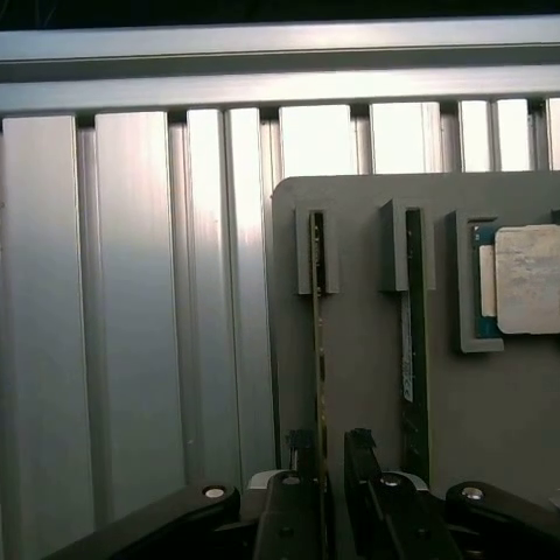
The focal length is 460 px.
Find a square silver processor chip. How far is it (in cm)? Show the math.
Location: (546, 271)
Opposite edges: (546, 225), (546, 333)
Size in the image = 333 - 225 = 108 px
True size ~ 4.3 cm
Distance from the camera = focal length * true size / size in the image = 460 * 4.3 / 108 = 18.3 cm
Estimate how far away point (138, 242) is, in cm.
19.9
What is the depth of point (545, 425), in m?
0.195
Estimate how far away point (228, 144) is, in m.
0.202
